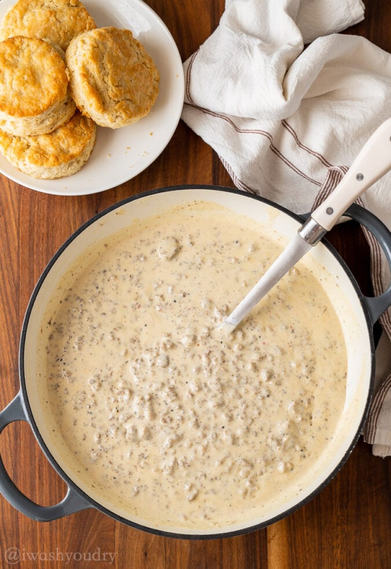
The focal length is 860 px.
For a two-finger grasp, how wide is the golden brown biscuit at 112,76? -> About 7.3 cm.
